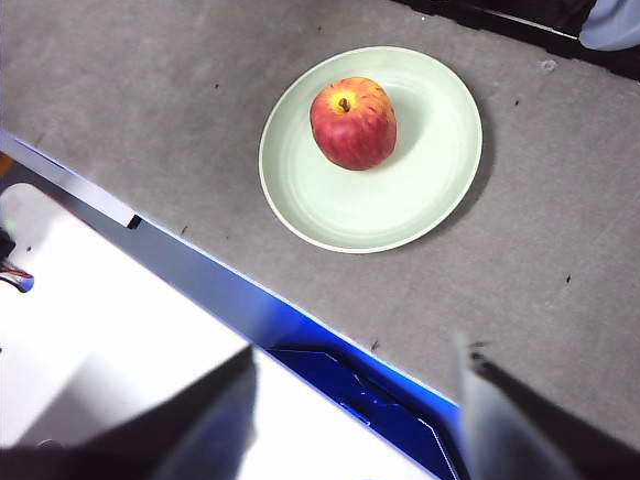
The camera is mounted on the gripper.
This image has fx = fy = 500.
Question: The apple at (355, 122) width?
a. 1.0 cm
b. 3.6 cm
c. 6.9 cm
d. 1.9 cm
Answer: c

